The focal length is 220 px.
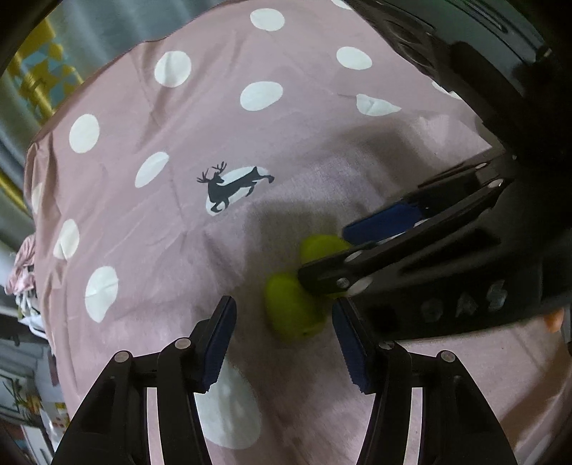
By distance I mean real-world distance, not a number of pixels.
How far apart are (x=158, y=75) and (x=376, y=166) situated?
357 millimetres

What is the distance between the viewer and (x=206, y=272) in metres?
0.142

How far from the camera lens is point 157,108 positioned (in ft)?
0.870

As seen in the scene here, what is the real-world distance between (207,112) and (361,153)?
10.34 inches

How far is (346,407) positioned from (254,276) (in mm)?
107

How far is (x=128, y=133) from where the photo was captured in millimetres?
263

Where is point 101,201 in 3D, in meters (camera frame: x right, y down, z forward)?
(-0.299, -0.069, 0.265)

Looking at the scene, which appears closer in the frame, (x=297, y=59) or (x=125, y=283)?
(x=125, y=283)

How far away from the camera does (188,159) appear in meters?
0.258

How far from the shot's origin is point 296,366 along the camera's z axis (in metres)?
0.120

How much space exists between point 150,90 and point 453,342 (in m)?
0.477

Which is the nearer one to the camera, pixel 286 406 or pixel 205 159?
pixel 286 406

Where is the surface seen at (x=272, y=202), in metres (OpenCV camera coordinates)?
(-0.008, -0.030, 0.157)

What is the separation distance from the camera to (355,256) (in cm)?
8.5

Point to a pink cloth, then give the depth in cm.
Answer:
(172, 222), 20.8 cm

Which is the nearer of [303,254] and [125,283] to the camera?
[303,254]

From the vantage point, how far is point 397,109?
182 millimetres

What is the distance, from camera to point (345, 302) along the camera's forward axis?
9.8cm
